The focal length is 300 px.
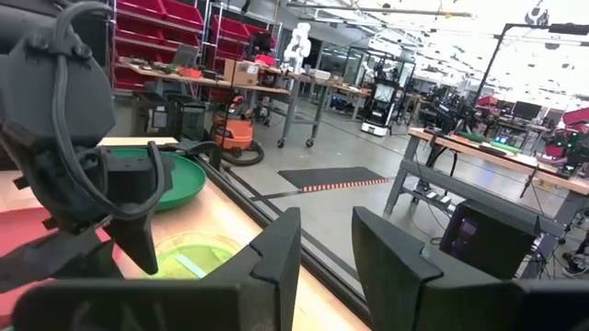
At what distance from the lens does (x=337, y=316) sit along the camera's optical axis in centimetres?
39.9

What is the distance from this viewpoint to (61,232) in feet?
0.73

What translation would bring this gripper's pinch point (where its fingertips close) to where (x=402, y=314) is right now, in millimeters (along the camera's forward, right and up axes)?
(-42, 14, -15)

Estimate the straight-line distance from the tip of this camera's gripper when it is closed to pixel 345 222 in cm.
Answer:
244.7

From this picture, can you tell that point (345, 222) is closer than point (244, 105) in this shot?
Yes

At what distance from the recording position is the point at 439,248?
2297 mm

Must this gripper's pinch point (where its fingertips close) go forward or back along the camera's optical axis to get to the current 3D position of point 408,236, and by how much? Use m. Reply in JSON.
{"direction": "back", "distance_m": 0.031}

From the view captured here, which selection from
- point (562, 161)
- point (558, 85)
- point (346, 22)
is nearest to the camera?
point (562, 161)

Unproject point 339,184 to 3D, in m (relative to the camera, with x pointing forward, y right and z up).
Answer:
(3.261, 0.474, -0.181)

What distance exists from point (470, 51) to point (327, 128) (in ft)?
9.06

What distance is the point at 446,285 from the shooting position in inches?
2.16

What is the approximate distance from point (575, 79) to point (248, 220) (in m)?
4.90

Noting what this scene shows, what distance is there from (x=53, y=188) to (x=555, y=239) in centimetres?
252.7

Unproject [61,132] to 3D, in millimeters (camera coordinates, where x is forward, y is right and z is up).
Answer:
(191, -152, 23)

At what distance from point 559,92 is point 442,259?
202.10 inches

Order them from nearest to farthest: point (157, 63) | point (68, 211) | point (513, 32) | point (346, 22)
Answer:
point (68, 211) → point (513, 32) → point (157, 63) → point (346, 22)

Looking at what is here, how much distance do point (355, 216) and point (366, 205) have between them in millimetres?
2918

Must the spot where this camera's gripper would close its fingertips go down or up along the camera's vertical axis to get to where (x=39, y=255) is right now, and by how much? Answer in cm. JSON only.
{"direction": "down", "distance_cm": 4.0}

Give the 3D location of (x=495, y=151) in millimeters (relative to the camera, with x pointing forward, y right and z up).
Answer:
(2327, 1576, 131)

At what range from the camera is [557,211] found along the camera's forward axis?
2.02 m

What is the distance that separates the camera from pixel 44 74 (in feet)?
0.62

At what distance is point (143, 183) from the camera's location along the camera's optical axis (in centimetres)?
26.3

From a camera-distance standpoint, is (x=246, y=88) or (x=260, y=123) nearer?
(x=246, y=88)

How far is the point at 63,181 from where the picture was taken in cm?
22.3

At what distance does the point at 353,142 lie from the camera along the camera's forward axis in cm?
526.2

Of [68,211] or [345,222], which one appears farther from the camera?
[345,222]

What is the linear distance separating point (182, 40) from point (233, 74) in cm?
130.8
